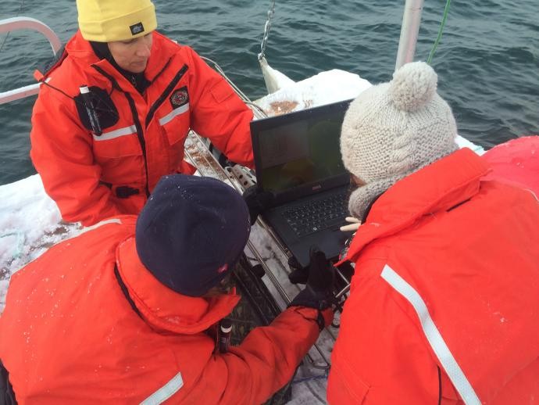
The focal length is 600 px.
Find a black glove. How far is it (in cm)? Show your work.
Pixel: (317, 284)
Edges: (312, 307), (323, 252)
Size in the image = √((323 − 312)² + (307 − 252)²) = 56 px
Real size ≈ 13.7 cm
Distance = focal length × real size / size in the image = 600 × 13.7 / 56 = 146.8 cm
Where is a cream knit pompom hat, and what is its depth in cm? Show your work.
Pixel: (395, 132)
Edges: (348, 207), (436, 74)
Size in the image = √((436 − 348)² + (207 − 74)²) = 159 px
Real size ≈ 29.8 cm
Distance = focal length × real size / size in the image = 600 × 29.8 / 159 = 112.5 cm
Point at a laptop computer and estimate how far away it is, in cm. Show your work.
Pixel: (304, 178)
Edges: (298, 111), (307, 264)
Size in the image = √((307 − 298)² + (264 − 111)²) = 153 px
Real size ≈ 40.6 cm
Distance = focal length × real size / size in the image = 600 × 40.6 / 153 = 159.2 cm
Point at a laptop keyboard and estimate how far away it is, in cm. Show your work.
Pixel: (317, 214)
Edges: (288, 224), (345, 206)
Size in the image = √((345 − 288)² + (224 − 206)²) = 60 px
Real size ≈ 15.9 cm
Distance = focal length × real size / size in the image = 600 × 15.9 / 60 = 159.0 cm
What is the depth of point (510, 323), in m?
1.05
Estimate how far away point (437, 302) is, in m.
1.04
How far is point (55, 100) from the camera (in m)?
1.55
